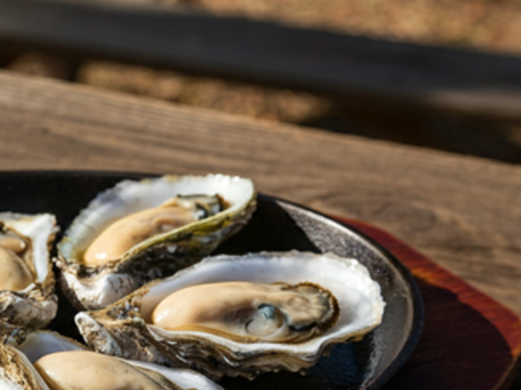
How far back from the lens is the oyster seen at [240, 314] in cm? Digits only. 51.9
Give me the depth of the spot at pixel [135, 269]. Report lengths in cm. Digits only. 54.5
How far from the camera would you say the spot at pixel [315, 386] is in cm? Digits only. 49.9
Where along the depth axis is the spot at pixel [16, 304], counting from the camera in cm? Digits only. 50.6
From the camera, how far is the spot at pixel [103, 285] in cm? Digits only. 52.5
